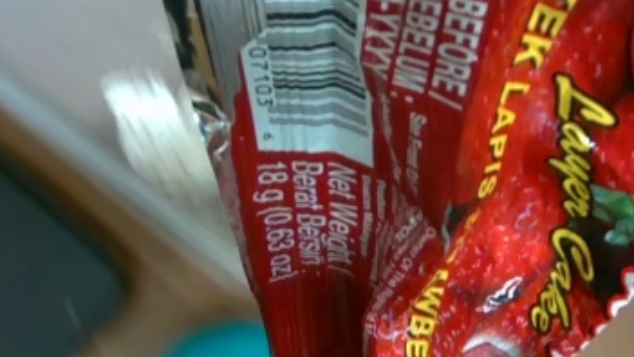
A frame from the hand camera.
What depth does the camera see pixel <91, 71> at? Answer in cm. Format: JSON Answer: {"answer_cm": 31.8}
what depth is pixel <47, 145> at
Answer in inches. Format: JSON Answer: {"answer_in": 12.2}
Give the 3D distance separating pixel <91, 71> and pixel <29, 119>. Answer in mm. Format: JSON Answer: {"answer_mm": 38}
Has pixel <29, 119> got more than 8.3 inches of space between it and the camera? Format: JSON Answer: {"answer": true}
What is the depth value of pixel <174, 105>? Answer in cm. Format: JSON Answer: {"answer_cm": 31.7}
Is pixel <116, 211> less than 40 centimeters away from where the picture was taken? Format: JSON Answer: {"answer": true}
